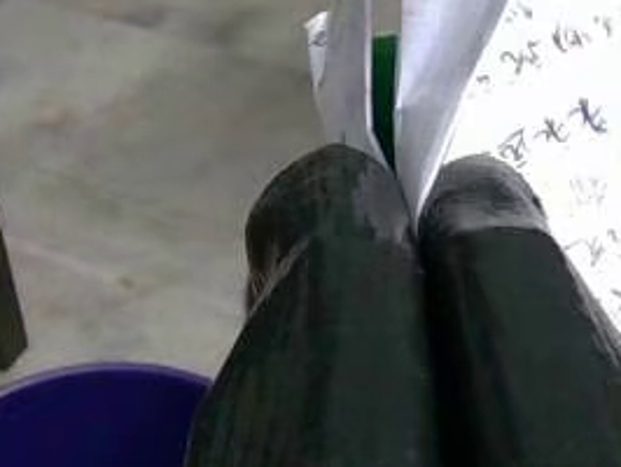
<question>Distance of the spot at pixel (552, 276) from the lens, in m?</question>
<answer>0.072 metres</answer>
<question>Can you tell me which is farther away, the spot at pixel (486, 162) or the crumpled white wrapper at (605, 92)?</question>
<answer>the crumpled white wrapper at (605, 92)</answer>
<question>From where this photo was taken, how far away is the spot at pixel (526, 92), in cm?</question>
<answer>11.6 centimetres</answer>
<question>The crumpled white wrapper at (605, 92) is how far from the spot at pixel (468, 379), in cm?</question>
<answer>6.6 centimetres</answer>
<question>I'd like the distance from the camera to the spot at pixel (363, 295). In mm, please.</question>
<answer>67 millimetres</answer>
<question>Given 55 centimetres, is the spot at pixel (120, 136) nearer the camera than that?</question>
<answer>no</answer>
